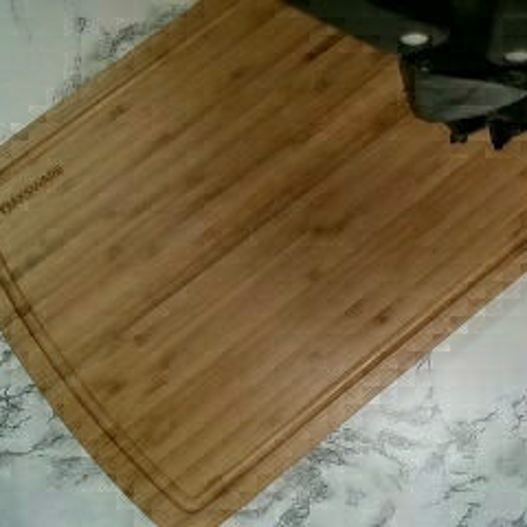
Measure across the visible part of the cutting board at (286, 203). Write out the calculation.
Actual span ≈ 29.3 cm
Opposite edges: (149, 37), (415, 359)
Apparent span = √((415 - 149)² + (359 - 37)²) = 418 px
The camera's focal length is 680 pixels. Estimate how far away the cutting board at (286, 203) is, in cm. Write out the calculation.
Distance = focal length × actual span / apparent span = 680 × 29.3 / 418 = 47.7 cm
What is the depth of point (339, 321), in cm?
44.5
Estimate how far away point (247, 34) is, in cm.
48.1
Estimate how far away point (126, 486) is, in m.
0.433
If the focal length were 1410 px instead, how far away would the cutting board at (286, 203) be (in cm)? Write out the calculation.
Distance = focal length × actual span / apparent span = 1410 × 29.3 / 418 = 98.8 cm
